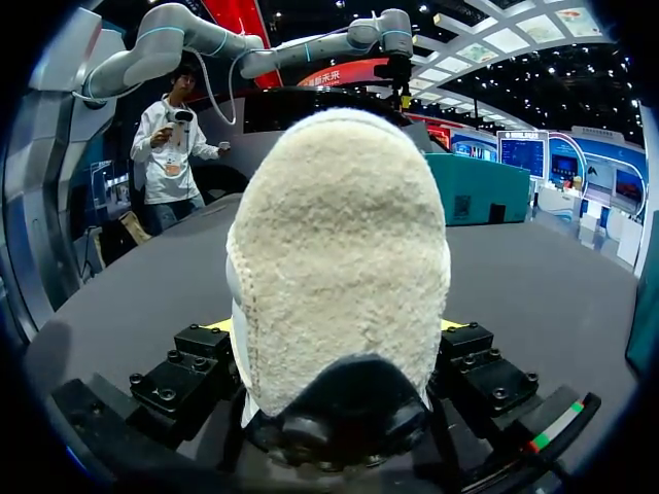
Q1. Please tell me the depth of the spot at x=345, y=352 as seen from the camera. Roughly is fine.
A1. 49 mm

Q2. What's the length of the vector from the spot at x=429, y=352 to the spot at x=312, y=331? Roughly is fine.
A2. 35 mm

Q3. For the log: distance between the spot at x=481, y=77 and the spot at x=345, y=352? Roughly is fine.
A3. 7534 mm

